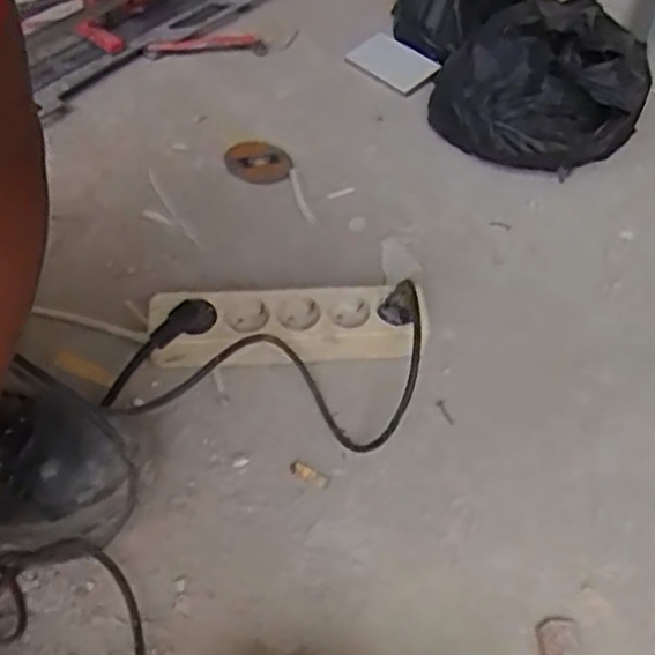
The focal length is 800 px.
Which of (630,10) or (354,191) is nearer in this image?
(354,191)

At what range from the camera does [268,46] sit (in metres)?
1.06

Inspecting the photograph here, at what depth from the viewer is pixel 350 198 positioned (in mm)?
879

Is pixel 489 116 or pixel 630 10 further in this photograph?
pixel 630 10

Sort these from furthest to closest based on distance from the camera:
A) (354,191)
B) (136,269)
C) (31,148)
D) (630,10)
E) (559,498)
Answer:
(630,10) → (354,191) → (136,269) → (559,498) → (31,148)

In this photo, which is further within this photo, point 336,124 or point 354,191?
point 336,124

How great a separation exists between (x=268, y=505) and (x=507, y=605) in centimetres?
19.4

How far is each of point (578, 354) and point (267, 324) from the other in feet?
0.93

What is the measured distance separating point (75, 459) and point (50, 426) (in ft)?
0.11

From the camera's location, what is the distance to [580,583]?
600mm

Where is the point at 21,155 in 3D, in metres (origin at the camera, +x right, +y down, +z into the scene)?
(-0.144, -0.081, 0.376)

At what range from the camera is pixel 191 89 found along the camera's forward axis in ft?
3.23

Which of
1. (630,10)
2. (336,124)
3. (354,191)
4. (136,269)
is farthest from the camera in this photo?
(630,10)

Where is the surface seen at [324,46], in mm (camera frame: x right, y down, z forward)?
(-5, -390, 1088)

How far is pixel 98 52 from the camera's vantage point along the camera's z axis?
1.04 metres

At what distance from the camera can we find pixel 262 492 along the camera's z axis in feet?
2.12

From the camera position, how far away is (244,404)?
700 mm

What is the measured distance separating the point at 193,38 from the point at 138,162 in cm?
24.3

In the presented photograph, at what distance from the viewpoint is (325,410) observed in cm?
69.3

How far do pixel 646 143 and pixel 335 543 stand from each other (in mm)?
705

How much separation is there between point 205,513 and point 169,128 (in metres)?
0.49

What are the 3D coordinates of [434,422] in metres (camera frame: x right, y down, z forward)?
(0.094, 0.082, 0.698)

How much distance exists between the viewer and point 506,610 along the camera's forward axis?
588 millimetres
